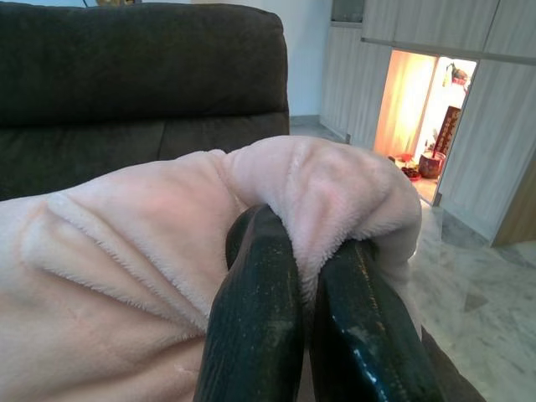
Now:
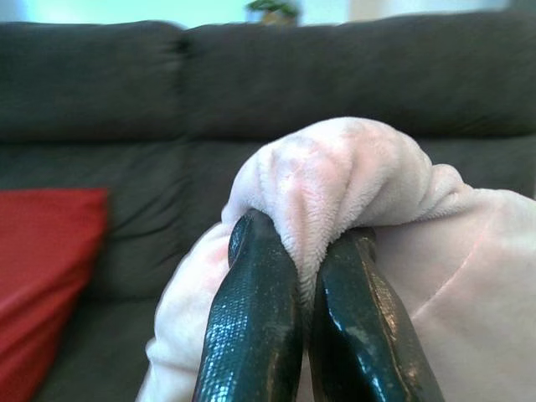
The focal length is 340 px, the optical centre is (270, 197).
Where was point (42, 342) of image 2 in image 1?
out of view
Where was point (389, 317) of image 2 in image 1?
on the gripper
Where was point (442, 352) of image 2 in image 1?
out of view
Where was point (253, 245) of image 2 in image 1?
on the gripper
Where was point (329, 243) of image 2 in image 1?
on the gripper
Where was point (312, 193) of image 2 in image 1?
moved
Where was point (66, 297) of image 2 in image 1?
out of view
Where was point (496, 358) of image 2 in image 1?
out of view
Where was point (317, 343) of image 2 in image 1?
on the gripper
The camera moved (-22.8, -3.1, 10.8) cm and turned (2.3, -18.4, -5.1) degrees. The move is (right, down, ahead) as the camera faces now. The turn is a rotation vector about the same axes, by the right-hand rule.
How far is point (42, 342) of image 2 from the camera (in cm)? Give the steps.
Match in image 1: out of view, so can't triangulate
Estimated depth ~ 49.3 cm
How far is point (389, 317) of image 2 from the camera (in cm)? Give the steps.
Match in image 1: it moves with the camera, so can't triangulate
Estimated depth ~ 5.7 cm
